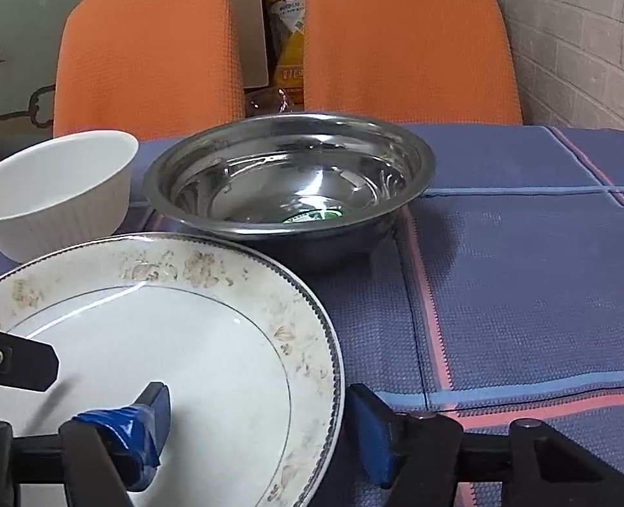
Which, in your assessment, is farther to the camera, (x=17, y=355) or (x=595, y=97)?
(x=595, y=97)

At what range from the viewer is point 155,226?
277 millimetres

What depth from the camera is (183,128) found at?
76.7 cm

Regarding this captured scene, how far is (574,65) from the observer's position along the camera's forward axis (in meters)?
0.760

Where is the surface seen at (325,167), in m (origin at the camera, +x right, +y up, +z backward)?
(0.008, 0.050, -0.276)

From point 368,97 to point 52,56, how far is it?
103.4 centimetres

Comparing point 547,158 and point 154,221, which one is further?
point 547,158

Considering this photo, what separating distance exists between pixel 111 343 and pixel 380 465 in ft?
0.443

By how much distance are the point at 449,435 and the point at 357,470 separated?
0.216ft

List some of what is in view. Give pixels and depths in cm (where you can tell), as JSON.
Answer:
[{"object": "white bowl", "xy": [50, 198]}, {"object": "steel bowl", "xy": [290, 185], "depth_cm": 27.8}]

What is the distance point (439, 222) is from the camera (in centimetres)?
26.4

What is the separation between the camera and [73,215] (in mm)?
222

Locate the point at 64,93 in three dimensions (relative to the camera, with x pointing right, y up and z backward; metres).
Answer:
(-0.442, 0.298, -0.766)

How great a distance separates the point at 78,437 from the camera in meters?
0.080

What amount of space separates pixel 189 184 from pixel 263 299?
0.099 m

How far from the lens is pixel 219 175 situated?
0.274m

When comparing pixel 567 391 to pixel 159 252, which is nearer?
pixel 567 391

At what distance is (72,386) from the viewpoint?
17.1cm
